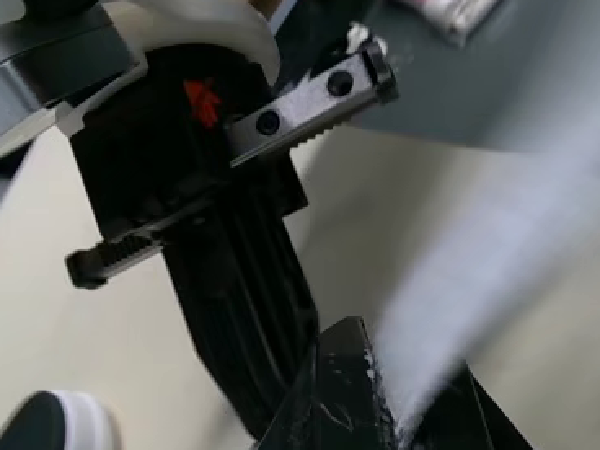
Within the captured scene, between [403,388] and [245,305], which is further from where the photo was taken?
[245,305]

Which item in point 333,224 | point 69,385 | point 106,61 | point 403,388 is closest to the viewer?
point 403,388

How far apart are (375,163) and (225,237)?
10.9 cm

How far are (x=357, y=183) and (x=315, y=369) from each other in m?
0.185

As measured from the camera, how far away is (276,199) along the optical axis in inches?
6.93

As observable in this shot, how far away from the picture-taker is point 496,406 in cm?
7.0

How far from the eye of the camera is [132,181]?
6.21 inches

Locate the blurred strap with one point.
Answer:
[556,206]

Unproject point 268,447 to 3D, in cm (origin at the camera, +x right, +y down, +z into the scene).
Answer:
(-0.3, 2.4, 6.7)

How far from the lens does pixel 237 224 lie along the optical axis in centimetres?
16.1

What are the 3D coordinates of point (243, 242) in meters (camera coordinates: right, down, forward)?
(-0.014, 0.004, 0.160)

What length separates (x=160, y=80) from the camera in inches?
6.03

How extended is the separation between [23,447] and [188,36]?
22.2 centimetres

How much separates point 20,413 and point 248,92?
223 millimetres

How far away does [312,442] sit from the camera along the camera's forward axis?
6.4cm

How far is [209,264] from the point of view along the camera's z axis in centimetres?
16.2

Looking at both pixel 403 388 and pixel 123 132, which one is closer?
pixel 403 388

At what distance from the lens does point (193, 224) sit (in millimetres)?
163
